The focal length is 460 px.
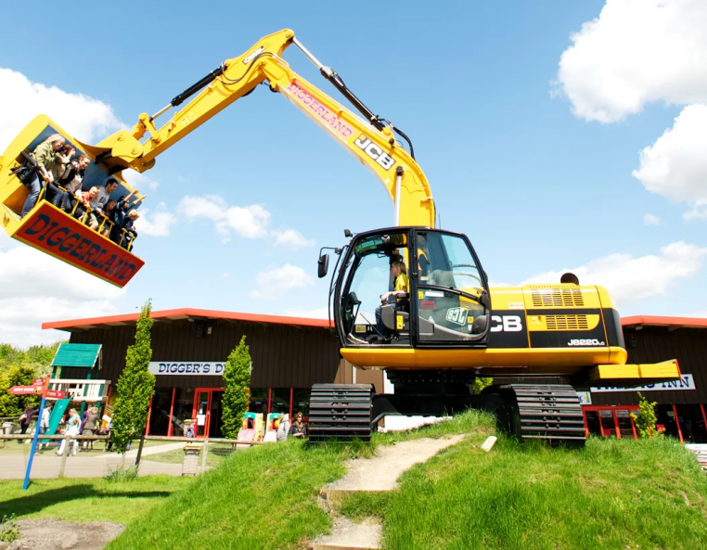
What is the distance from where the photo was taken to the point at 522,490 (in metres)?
3.78

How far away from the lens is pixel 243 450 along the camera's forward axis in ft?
22.3

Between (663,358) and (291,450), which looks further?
(663,358)

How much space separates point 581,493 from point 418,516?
1.35 meters

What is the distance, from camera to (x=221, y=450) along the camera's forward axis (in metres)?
10.8

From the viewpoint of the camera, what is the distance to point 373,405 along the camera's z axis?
621 centimetres

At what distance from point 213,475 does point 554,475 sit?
4.09m

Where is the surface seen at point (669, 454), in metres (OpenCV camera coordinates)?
(3.28, 1.87, 4.80)

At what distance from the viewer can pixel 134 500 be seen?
30.7ft

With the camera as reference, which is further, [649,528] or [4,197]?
[4,197]

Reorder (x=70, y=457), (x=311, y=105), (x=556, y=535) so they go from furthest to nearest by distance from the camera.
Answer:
(x=70, y=457)
(x=311, y=105)
(x=556, y=535)

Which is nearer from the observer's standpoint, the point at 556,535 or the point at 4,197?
the point at 556,535

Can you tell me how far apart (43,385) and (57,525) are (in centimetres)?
473

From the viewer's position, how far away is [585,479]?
4.15 metres

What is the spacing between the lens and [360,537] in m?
3.72

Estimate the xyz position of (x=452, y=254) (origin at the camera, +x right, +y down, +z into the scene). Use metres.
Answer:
(1.39, -0.29, 6.48)

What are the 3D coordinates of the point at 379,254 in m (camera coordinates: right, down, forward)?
(0.38, -0.30, 6.87)

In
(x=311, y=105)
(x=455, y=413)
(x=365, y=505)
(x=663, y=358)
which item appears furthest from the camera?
(x=663, y=358)

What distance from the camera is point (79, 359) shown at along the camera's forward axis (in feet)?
77.8

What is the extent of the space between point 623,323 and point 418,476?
18008 millimetres

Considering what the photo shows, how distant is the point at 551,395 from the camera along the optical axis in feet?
17.5

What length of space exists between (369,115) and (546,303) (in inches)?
209

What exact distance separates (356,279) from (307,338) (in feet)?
52.9
